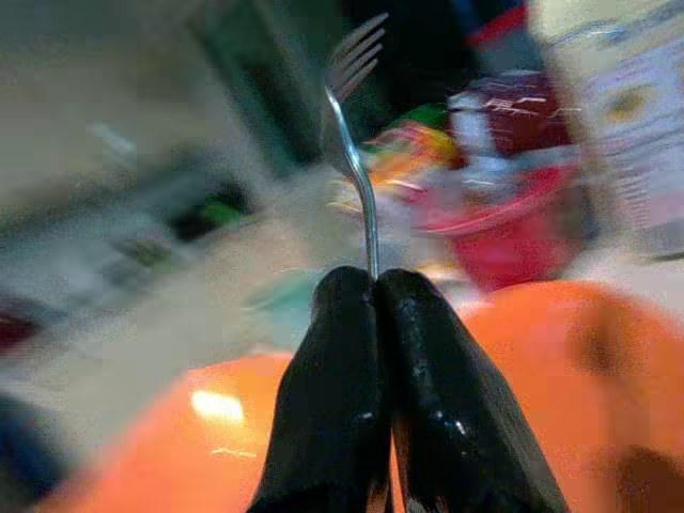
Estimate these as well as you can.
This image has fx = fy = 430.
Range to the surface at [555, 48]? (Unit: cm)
27.9cm

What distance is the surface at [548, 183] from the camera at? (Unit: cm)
33.7cm

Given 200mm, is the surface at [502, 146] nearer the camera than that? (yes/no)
No

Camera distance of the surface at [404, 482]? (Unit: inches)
2.5in

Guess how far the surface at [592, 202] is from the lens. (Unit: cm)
35.4cm

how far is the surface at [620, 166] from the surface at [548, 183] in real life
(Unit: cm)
6.3cm

